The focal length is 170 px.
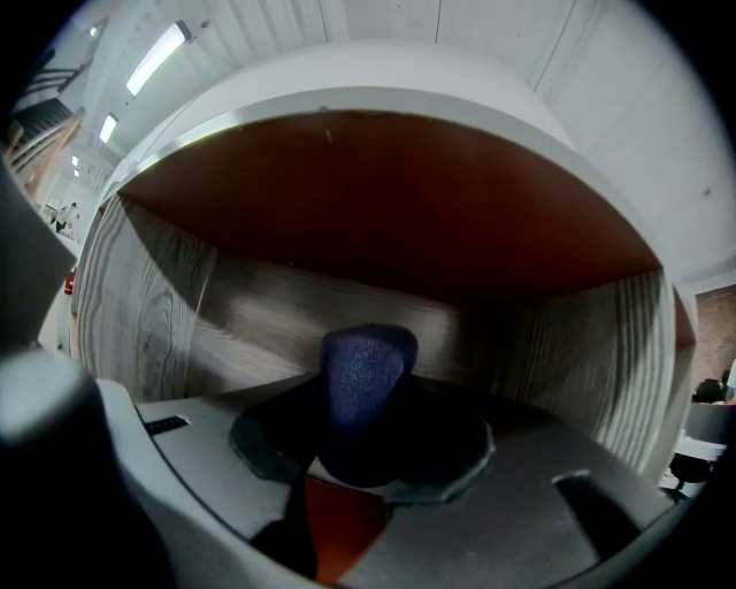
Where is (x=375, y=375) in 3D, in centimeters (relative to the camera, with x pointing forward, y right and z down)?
(7.8, 0.4, 4.1)

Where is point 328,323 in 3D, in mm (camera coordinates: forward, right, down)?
(154, -35, 30)

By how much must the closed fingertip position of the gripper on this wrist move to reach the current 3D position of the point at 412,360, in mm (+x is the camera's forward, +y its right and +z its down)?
(-16, 32, -14)

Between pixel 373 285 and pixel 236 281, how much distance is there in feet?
0.513

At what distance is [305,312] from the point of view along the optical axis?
159 millimetres

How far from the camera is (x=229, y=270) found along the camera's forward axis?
0.176m

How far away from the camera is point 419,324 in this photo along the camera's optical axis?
0.146 meters

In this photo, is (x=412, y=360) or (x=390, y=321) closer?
(x=412, y=360)

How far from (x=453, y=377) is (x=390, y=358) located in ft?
0.306

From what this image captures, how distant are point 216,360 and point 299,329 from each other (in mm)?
118

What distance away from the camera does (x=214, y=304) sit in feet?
0.558

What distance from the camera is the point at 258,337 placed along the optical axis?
15.8 cm

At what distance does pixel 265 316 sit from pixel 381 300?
118 millimetres

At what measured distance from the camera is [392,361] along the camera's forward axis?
3.17 inches

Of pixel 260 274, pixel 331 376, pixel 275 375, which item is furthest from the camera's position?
pixel 260 274

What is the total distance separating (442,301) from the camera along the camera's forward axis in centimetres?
14.6

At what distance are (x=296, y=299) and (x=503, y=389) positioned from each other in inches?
7.27

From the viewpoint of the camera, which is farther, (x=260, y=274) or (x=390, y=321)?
(x=260, y=274)

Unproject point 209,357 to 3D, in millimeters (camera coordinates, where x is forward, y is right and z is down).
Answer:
(157, -185, 79)

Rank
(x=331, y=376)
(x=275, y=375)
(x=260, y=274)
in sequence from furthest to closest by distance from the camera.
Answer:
(x=260, y=274), (x=275, y=375), (x=331, y=376)

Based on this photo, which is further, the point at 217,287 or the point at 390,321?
the point at 217,287

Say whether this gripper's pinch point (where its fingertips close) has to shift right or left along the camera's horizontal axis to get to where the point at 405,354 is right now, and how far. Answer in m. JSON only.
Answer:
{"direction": "right", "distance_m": 0.027}

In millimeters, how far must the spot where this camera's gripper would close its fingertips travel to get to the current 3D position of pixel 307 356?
65

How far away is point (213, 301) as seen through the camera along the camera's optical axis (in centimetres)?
17.1

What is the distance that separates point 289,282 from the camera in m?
0.166

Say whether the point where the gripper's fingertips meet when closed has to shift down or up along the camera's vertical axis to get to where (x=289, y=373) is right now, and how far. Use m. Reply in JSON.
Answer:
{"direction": "down", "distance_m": 0.026}

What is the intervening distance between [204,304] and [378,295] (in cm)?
21.6
